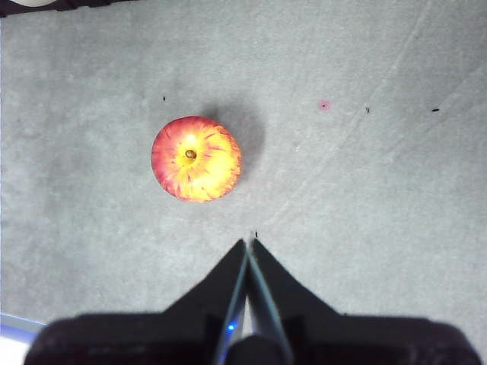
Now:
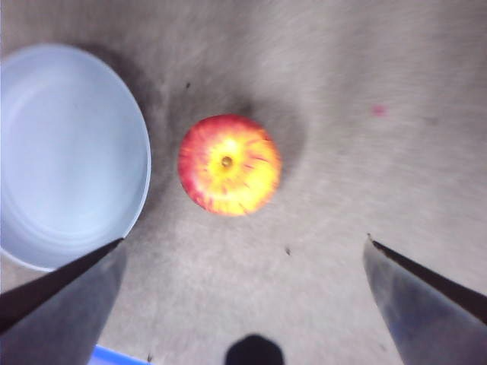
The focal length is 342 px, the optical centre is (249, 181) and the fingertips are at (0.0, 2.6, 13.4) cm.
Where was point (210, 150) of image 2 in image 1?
[176, 146]
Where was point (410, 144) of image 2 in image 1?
[350, 131]
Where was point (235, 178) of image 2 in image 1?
[197, 166]
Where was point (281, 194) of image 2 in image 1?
[247, 184]
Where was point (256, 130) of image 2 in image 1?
[214, 126]
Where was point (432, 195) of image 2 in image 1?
[372, 172]
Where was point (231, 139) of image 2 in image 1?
[193, 135]
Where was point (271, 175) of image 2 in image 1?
[228, 162]
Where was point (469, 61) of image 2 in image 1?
[398, 56]
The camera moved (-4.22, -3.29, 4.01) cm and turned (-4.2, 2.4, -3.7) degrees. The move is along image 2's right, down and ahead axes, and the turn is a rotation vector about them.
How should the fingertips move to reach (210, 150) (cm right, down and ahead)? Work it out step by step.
Match in image 1: (176, 146)
Lens distortion: small
Without the rotation = (176, 146) rotated by (4.2, -2.4, 3.7) degrees = (163, 115)
Disparity in x = 163 - 210 = -47 px
Pixels from centre = 163 - 249 = -86 px
Depth = (focal length · move right - pixels from centre · move ahead) / disparity = (342 · (-4.22) - (-86) · 4.01) / (-47) = (-1443.24 - (-344.86)) / (-47) = -1098.38 / (-47) = 23.4 cm
Right of the camera = (x - centre x) · depth / focal length = (210 - 249) · 23.4 / 342 = -2.7 cm
Down from the camera = (y - centre y) · depth / focal length = (150 - 181) · 23.4 / 342 = -2.1 cm
From the fingertips = (right, down, depth) - fingertips = (-2.7, -2.1, 23.4) - (0.0, 2.6, 13.4) = (-2.7, -4.7, 10.0) cm
If I closed now, would that point be between the fingertips? no
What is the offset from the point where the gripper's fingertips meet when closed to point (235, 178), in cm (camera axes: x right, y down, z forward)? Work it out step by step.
Match in image 1: (197, 166)
Lens distortion: small
Without the rotation = (197, 166) rotated by (4.2, -2.4, 3.7) degrees = (184, 137)
Disparity in x = 184 - 235 = -51 px
Pixels from centre = 184 - 249 = -65 px
Depth = (focal length · move right - pixels from centre · move ahead) / disparity = (342 · (-4.22) - (-65) · 4.01) / (-51) = (-1443.24 - (-260.65)) / (-51) = -1182.59 / (-51) = 23.2 cm
Right of the camera = (x - centre x) · depth / focal length = (235 - 249) · 23.2 / 342 = -0.9 cm
Down from the camera = (y - centre y) · depth / focal length = (178 - 181) · 23.2 / 342 = -0.2 cm
From the fingertips = (right, down, depth) - fingertips = (-0.9, -0.2, 23.2) - (0.0, 2.6, 13.4) = (-0.9, -2.8, 9.8) cm
If I closed now, would that point be between the fingertips? no
